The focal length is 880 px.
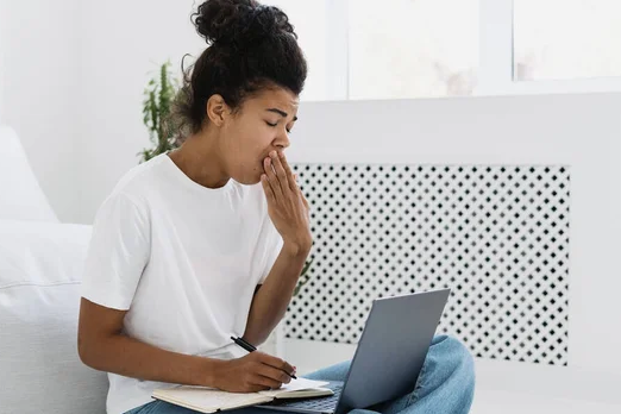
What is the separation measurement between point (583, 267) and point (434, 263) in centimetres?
46

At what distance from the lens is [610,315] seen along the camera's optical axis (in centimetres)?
261

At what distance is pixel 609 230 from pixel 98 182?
5.95 feet

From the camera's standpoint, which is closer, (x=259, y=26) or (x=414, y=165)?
(x=259, y=26)

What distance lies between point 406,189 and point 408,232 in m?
0.14

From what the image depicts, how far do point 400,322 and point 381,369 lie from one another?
0.07 m

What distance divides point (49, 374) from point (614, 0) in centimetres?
232

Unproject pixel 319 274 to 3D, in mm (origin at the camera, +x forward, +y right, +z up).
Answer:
(3001, 30, -229)

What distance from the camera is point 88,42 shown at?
326cm

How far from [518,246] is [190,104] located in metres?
1.54

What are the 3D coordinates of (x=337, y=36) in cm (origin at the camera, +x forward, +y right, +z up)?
(336, 10, 65)

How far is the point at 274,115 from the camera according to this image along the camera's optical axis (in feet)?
4.68

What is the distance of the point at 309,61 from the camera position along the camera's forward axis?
3.28m

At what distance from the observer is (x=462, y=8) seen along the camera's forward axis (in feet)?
10.3

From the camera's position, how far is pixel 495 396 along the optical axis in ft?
8.92

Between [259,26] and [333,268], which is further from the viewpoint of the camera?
[333,268]

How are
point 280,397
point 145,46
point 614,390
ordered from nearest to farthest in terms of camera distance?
point 280,397
point 614,390
point 145,46

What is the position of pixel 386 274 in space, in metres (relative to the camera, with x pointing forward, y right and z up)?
(2.90, 0.25, -0.22)

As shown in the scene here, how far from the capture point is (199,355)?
1418mm

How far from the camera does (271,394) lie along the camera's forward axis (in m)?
1.24

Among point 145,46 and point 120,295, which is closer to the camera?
point 120,295

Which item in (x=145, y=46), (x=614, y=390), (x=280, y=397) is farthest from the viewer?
(x=145, y=46)

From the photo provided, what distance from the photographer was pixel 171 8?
10.3 ft
